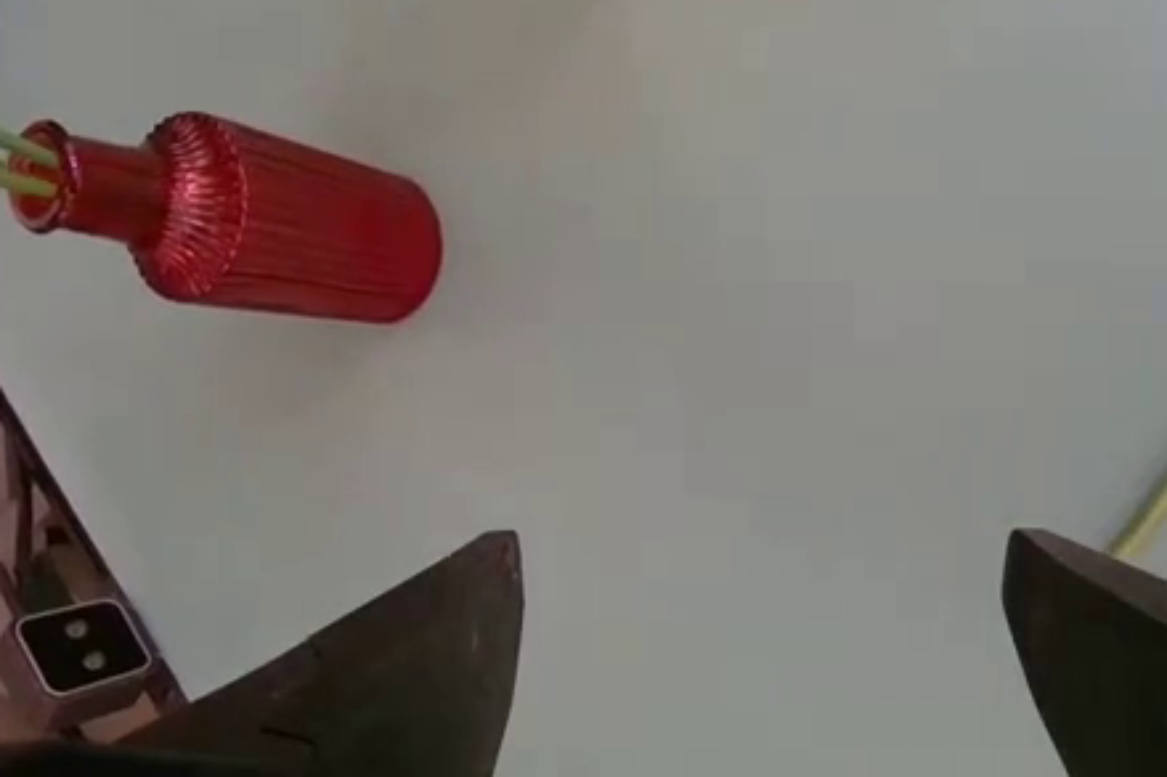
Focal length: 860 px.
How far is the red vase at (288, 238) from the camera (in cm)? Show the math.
Physical span ≈ 12.0 cm
Edge pixels: (58, 164), (432, 285)
Span in pixels = sqrt((432 - 58)^2 + (285 - 164)^2) = 393 px
Distance = focal length * physical span / span in pixels = 860 * 12.0 / 393 = 26.3 cm
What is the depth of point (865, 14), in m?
0.260
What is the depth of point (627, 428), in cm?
29.5
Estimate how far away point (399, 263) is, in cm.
30.9
